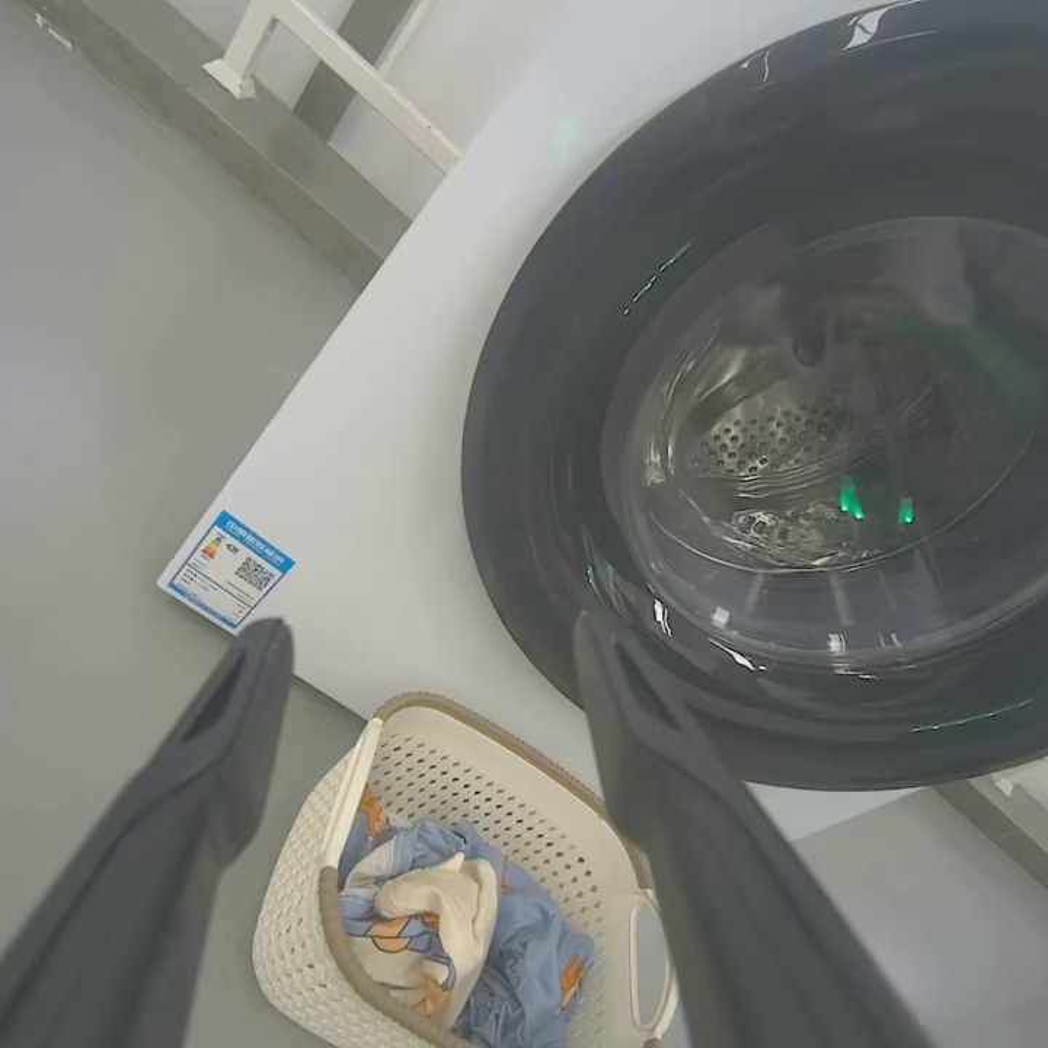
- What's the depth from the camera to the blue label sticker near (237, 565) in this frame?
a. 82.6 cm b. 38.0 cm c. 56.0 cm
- c.
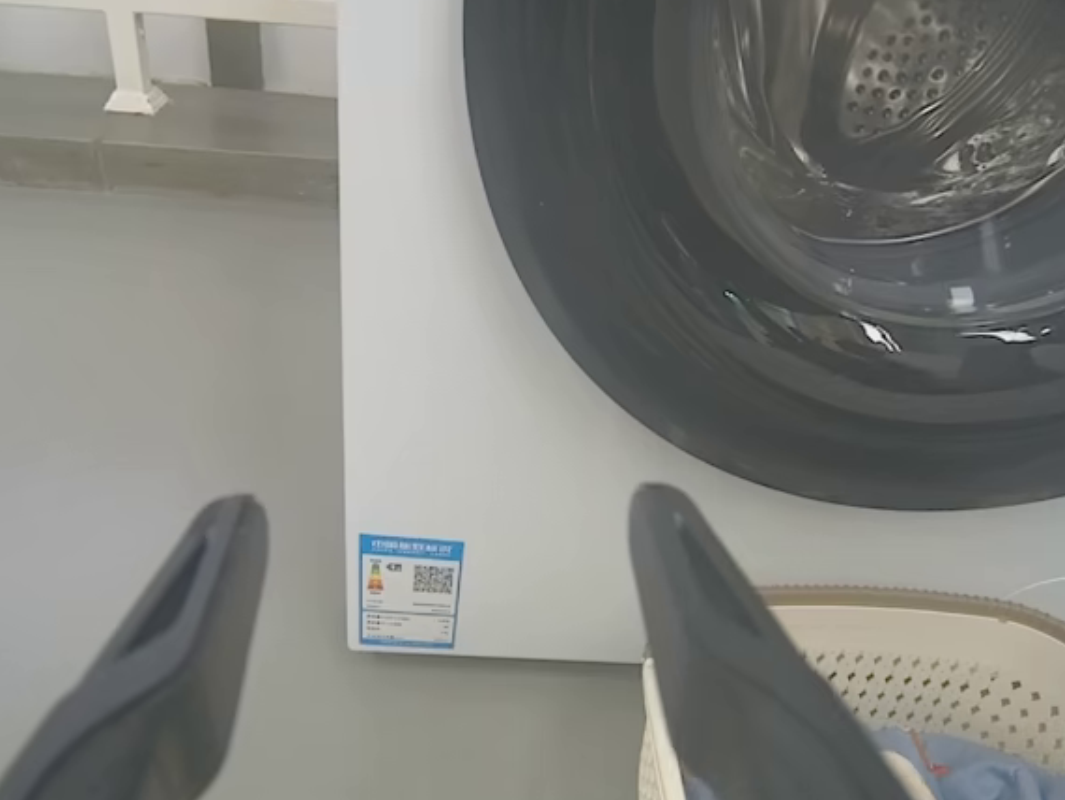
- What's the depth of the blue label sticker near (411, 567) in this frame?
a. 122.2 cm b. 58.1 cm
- b.
